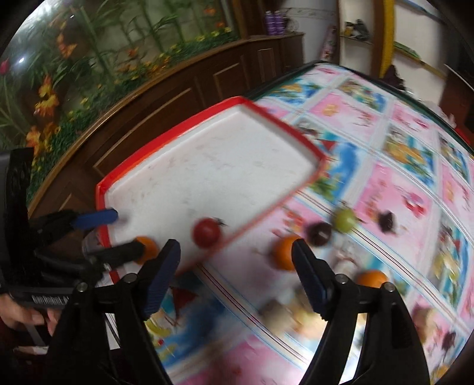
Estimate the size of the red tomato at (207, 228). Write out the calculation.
Physical size ~ 3.1 cm
Opposite edges: (205, 248), (209, 217)
Size in pixels = sqrt((209 - 205)**2 + (248 - 217)**2) = 31 px
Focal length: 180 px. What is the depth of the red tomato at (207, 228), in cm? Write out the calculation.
Distance from the camera = focal length * physical size / size in pixels = 180 * 3.1 / 31 = 18.0 cm
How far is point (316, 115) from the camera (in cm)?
28.2
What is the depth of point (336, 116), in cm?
27.6
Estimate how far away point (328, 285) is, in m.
0.07
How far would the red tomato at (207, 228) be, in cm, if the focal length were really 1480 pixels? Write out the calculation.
Distance from the camera = focal length * physical size / size in pixels = 1480 * 3.1 / 31 = 148.0 cm
